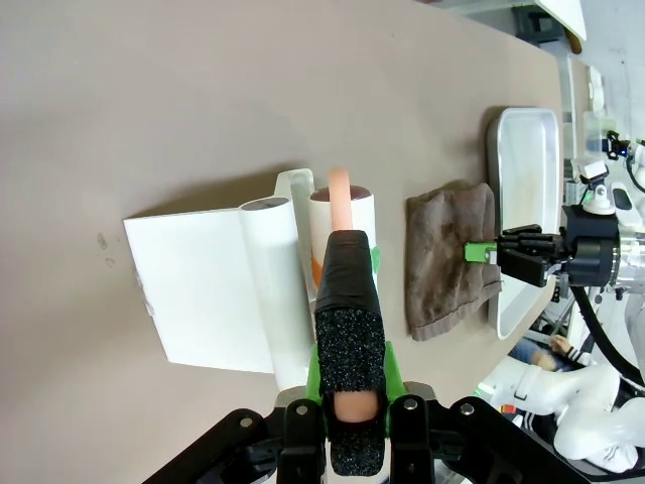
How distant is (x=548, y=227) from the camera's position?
64.9cm

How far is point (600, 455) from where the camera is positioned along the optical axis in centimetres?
53.8

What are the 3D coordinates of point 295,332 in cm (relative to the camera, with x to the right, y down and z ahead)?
(-1.3, 4.2, 17.7)

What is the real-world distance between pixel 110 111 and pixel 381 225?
249 millimetres

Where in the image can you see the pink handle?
[341,197]

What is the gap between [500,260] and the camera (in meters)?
0.377

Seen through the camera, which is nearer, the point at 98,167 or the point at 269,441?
the point at 269,441

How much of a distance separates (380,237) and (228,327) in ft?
0.611

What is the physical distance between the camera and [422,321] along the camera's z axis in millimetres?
392

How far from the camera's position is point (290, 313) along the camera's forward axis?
0.173m

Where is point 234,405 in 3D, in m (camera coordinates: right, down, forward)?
(-0.072, 0.128, 0.273)

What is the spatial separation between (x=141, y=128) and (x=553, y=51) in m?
3.312

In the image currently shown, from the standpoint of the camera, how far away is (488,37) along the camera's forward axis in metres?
0.417

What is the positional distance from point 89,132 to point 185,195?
7.5cm

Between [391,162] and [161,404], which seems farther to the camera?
[391,162]

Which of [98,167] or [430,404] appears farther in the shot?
[98,167]

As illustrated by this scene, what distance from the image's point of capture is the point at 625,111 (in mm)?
2095

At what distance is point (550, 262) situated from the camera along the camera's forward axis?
0.329 m
